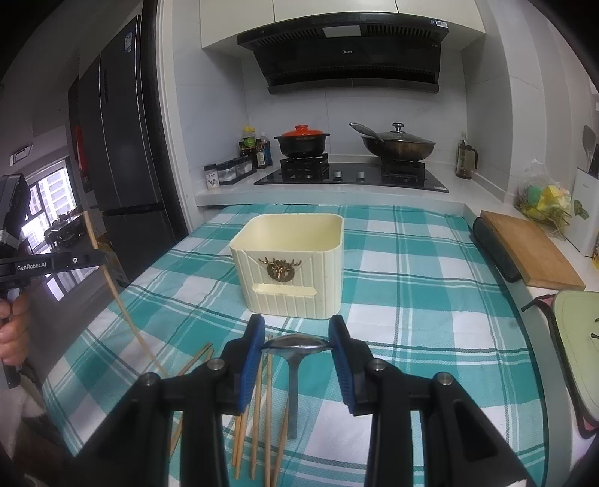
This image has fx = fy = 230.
What's the minimum gripper opening that fits around the cream ribbed utensil holder at [292, 262]?
6in
Do you think the teal-and-white tablecloth at [412, 300] or the dark fridge at [124, 169] is closer to the camera?
the teal-and-white tablecloth
Which would the camera see as farther away: the red-lidded pot at [303, 141] or the wok at [399, 144]?
the red-lidded pot
Not the pixel distance, the real one: how far is the teal-and-white tablecloth at [412, 300] from the cream ribbed utensil holder at [292, 262]?
9in
